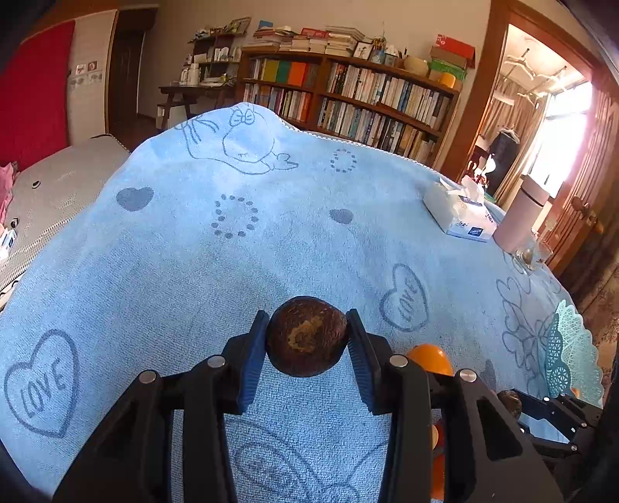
1. I'm curious how wide the dark brown round fruit is.
3.8cm
2. Of the dark brown round fruit and the blue towel, which lies nearer to the camera?
the dark brown round fruit
3. The dark brown round fruit at [306, 336] is how far from the blue towel at [232, 263]?
11.2cm
